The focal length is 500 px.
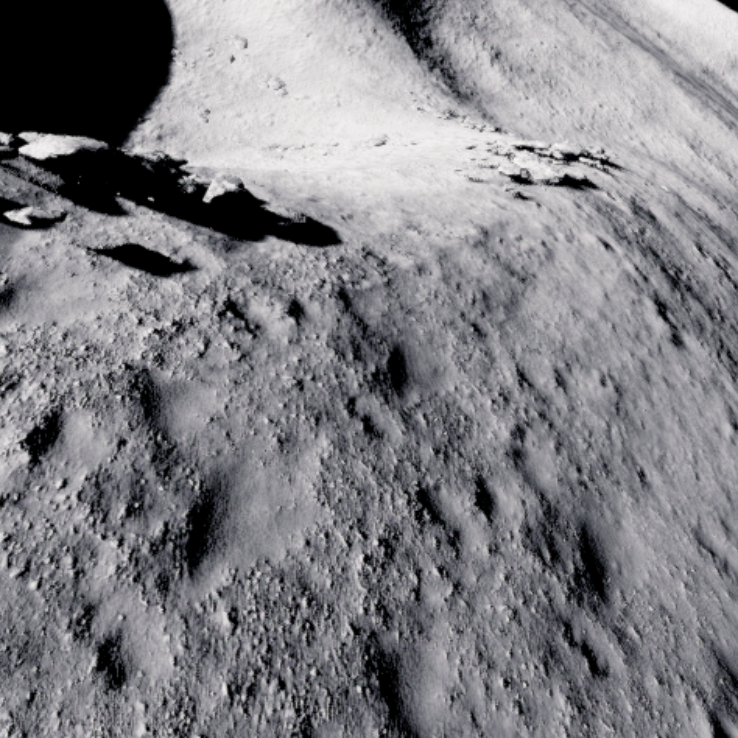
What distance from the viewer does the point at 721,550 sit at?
9.72 m

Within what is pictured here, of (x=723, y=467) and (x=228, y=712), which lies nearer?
(x=228, y=712)

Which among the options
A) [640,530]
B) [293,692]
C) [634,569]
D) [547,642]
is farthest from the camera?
[640,530]

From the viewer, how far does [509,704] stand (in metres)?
6.02

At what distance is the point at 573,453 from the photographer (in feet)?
30.7

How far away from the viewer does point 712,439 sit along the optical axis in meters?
12.2

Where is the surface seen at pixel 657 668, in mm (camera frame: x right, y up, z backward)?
(3904, -4042, -7366)

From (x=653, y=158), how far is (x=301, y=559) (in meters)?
83.8

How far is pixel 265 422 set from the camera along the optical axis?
6.61 meters

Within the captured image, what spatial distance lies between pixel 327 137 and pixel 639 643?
43651 millimetres

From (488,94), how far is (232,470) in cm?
7693

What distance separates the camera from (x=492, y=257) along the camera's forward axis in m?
13.2

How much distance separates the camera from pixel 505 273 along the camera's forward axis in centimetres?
1293

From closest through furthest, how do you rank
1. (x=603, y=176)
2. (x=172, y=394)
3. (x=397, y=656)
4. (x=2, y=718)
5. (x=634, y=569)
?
(x=2, y=718), (x=397, y=656), (x=172, y=394), (x=634, y=569), (x=603, y=176)

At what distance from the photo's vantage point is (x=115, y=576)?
481cm

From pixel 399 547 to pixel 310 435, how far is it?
5.94ft

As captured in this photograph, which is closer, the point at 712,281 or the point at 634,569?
the point at 634,569

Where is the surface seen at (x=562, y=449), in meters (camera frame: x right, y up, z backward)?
(3.44, -1.40, -9.28)

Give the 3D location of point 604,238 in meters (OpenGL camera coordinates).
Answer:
(8.45, 4.74, -18.13)

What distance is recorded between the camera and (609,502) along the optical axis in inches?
355

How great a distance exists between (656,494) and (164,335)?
360 inches

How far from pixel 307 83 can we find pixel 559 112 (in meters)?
42.6
